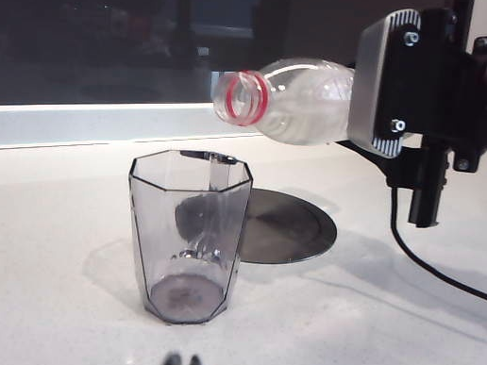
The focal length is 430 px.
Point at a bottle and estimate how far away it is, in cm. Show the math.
Pixel: (296, 99)
Opposite edges: (277, 140), (286, 60)
Span in pixels = √((286 − 277)² + (140 − 60)²) = 81 px
Real span ≈ 5.3 cm
Distance from the camera = focal length × real span / span in pixels = 430 × 5.3 / 81 = 28.1 cm
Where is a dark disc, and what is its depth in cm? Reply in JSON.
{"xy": [288, 230], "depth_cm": 42.9}
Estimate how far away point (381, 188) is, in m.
0.562
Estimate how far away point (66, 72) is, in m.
0.606
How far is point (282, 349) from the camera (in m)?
0.277
